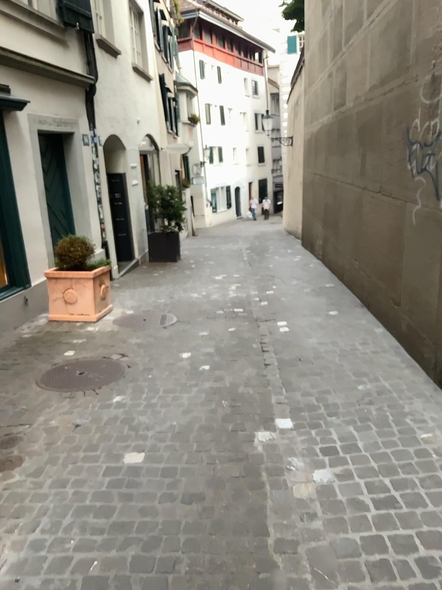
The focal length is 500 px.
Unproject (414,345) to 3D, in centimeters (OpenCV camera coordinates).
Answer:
(147, 40, 378)

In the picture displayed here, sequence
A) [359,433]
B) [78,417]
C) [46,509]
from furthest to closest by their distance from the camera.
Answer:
[78,417], [359,433], [46,509]

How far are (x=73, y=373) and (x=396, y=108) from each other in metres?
3.47

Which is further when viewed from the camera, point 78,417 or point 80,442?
point 78,417

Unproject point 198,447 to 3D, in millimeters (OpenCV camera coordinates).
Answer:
(-134, 860, 2771)

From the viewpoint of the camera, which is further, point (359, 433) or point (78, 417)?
point (78, 417)

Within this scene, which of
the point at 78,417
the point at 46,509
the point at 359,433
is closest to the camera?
the point at 46,509

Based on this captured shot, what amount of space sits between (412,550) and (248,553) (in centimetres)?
65

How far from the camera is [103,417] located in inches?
125

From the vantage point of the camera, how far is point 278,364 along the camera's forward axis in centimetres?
397

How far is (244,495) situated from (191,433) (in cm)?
66

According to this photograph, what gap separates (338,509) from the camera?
2221mm

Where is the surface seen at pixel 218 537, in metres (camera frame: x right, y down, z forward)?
(-0.01, 1.02, 2.08)

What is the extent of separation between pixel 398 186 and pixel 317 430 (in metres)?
2.34

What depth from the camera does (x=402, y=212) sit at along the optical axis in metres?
4.00

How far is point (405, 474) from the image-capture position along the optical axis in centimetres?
242

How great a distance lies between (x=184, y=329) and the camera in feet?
16.3

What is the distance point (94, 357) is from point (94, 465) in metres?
1.77

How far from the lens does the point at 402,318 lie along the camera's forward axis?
396 cm

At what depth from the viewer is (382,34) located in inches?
179

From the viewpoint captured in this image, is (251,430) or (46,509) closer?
(46,509)

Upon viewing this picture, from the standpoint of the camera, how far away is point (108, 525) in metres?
2.16

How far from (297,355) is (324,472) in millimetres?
1704
